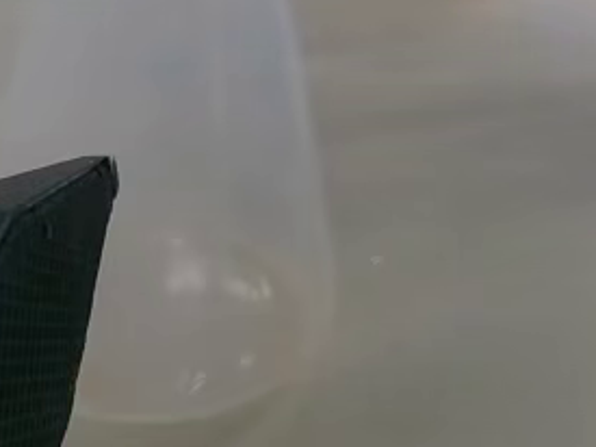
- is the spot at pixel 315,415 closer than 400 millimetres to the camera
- Yes
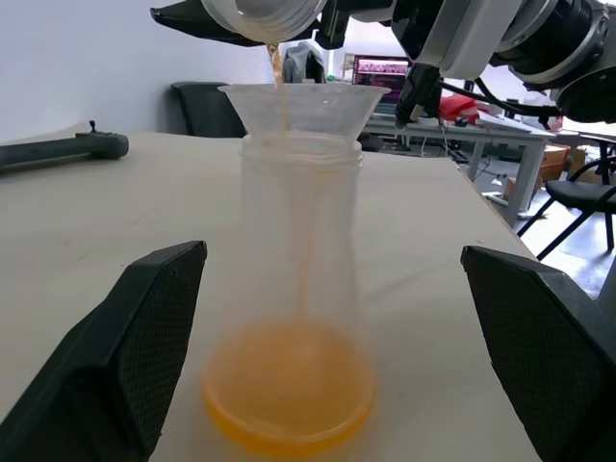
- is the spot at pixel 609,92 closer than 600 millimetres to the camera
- Yes
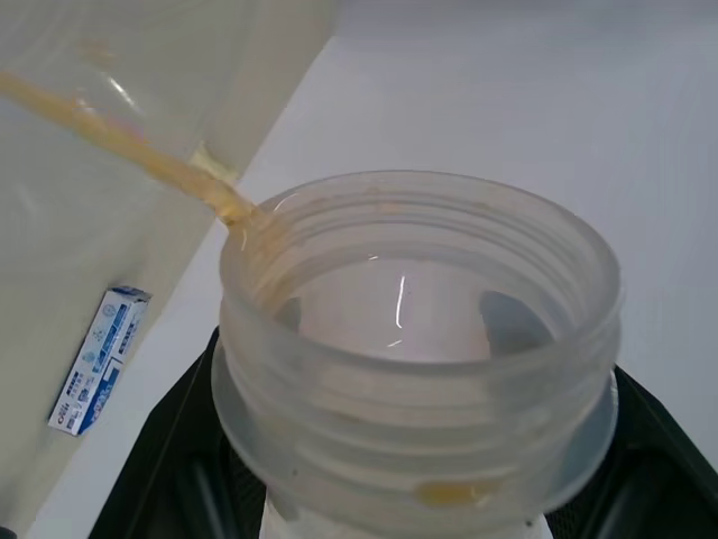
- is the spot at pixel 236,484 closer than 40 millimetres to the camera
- No
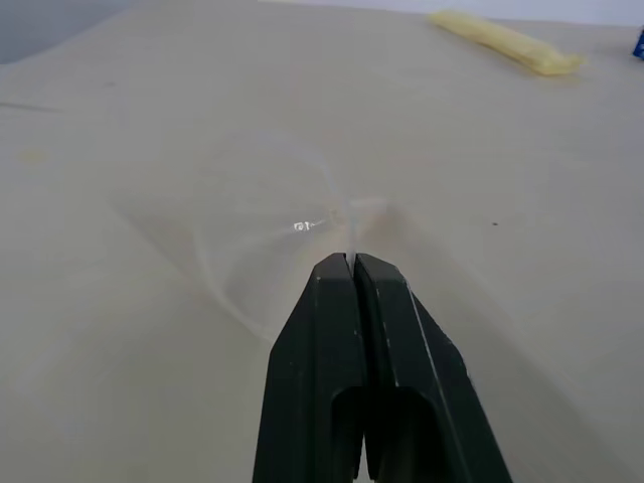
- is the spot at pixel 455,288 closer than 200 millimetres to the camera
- Yes
